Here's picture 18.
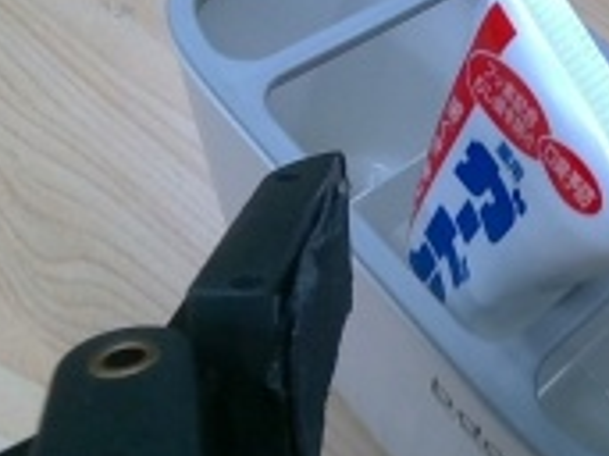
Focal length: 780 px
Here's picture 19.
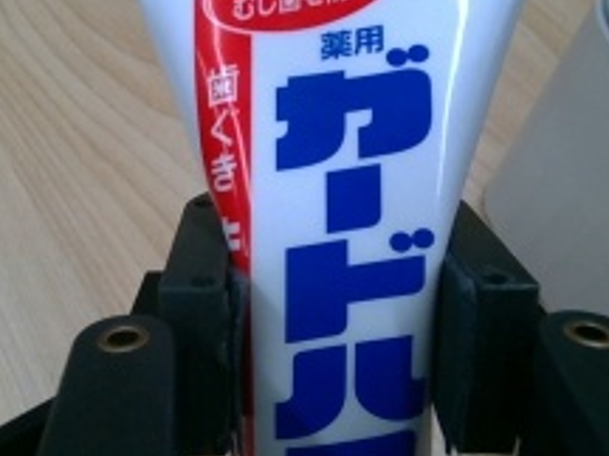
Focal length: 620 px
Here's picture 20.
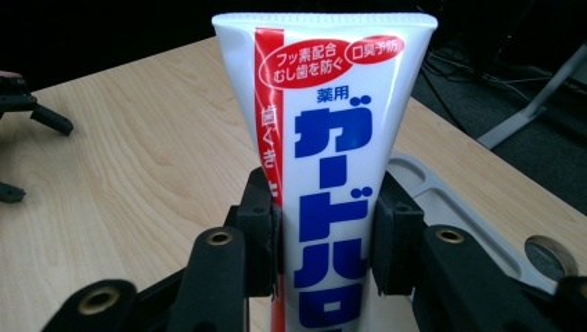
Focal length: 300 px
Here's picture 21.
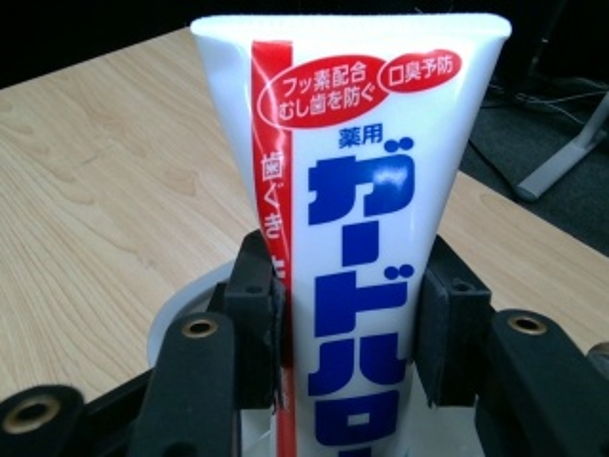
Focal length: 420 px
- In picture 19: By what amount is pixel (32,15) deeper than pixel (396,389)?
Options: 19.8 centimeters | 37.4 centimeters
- 19.8 centimeters
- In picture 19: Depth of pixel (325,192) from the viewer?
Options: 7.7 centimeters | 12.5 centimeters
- 7.7 centimeters
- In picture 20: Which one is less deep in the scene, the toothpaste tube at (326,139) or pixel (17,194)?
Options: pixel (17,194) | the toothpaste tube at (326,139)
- the toothpaste tube at (326,139)
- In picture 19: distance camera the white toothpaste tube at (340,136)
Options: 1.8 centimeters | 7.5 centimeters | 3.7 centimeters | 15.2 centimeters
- 7.5 centimeters
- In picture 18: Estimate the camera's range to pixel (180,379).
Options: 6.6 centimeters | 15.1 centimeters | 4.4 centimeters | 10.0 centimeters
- 6.6 centimeters
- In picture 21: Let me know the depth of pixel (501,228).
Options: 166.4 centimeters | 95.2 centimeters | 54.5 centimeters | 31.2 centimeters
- 31.2 centimeters
